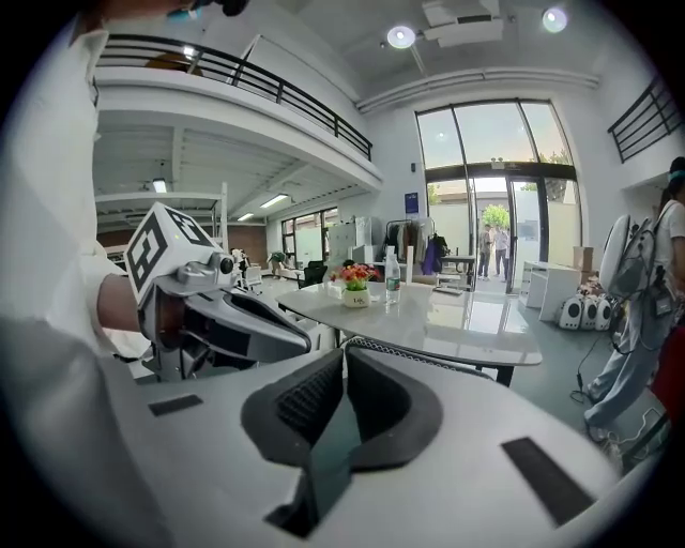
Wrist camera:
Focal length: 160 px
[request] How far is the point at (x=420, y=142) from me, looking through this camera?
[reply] 298 cm.
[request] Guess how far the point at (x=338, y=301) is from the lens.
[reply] 82 cm.
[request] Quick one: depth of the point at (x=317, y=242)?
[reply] 541 cm.
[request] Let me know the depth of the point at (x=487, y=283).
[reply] 278 cm.
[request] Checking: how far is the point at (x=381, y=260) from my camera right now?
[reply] 366 cm.
